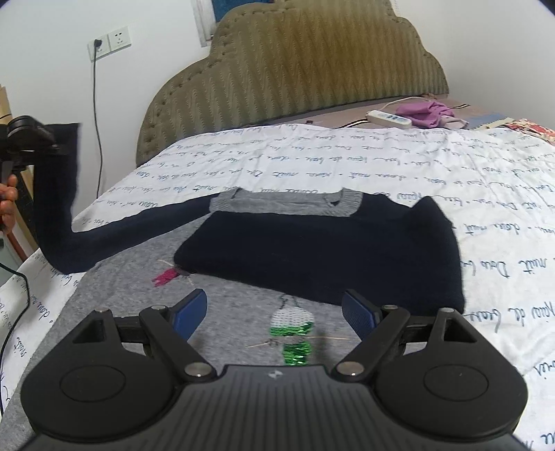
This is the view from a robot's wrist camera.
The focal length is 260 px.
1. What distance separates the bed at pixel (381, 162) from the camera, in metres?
0.43m.
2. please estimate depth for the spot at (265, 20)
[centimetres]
The depth is 83cm.
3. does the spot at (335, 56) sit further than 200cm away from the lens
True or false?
false
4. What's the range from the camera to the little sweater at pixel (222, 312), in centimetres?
Roughly 22cm from the viewpoint.
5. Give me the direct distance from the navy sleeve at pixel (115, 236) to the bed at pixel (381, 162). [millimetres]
The distance is about 460mm.
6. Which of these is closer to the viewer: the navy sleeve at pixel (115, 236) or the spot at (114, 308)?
The spot at (114, 308) is the nearer one.
